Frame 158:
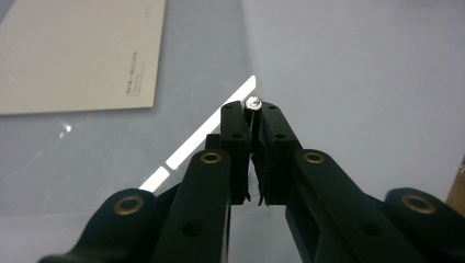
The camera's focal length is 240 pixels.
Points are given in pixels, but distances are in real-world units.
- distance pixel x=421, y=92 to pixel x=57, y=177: 9.9 inches
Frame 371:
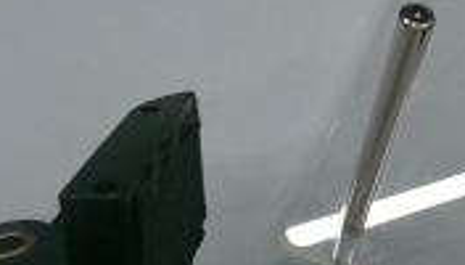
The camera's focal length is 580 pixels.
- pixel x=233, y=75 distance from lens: 6.8 inches
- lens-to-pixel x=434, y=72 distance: 6.7 inches
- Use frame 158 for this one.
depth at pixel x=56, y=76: 6.8 inches
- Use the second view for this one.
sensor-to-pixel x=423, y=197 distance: 5.7 inches
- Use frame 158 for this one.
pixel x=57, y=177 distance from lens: 5.4 inches
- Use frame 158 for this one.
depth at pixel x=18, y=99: 6.4 inches
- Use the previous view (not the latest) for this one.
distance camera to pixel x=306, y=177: 2.7 inches
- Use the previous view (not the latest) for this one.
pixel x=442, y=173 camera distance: 5.7 inches
